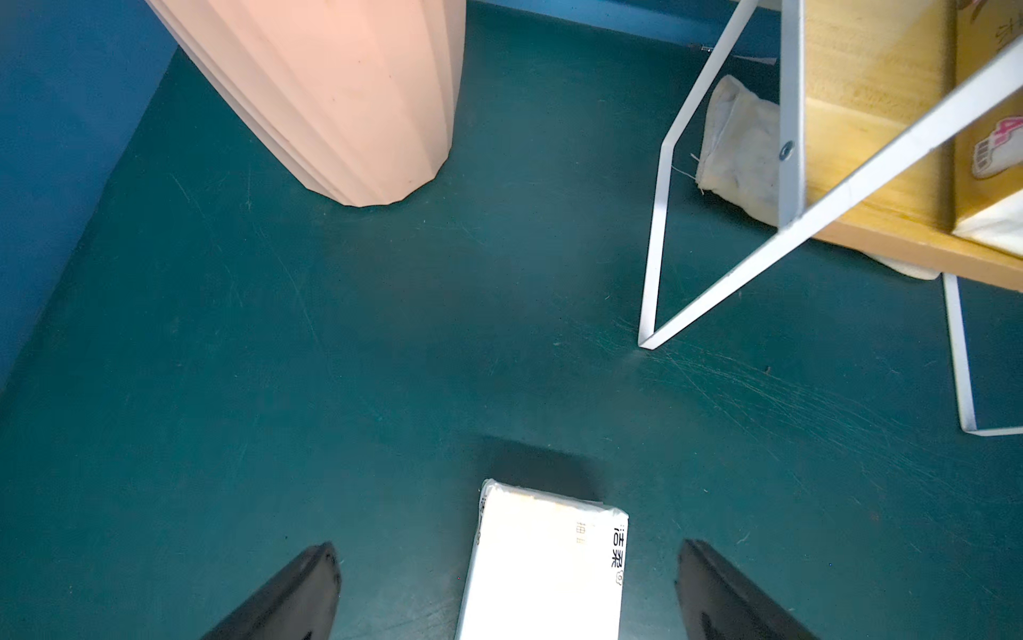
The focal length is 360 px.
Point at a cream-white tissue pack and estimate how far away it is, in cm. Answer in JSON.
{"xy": [545, 578], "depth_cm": 20.1}
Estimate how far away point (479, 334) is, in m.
0.28
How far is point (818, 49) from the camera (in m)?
0.16
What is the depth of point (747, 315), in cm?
30.3
